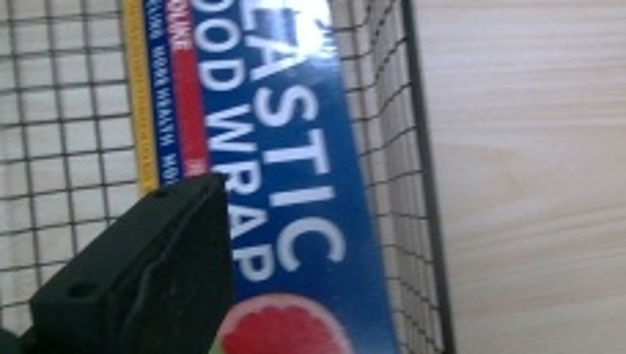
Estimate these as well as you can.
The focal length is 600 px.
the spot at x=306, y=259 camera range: 13.5 cm
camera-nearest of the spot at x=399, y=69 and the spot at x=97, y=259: the spot at x=97, y=259
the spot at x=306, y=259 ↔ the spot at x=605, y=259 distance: 17.0 cm
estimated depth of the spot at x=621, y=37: 24.7 cm
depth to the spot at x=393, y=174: 22.7 cm
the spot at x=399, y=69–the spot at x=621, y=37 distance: 13.0 cm
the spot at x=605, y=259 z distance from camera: 24.5 cm
